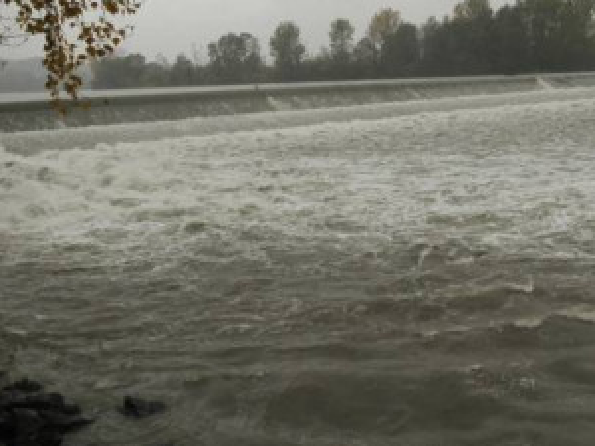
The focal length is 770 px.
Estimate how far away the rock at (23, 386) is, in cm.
664.3
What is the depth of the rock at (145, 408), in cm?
628.9
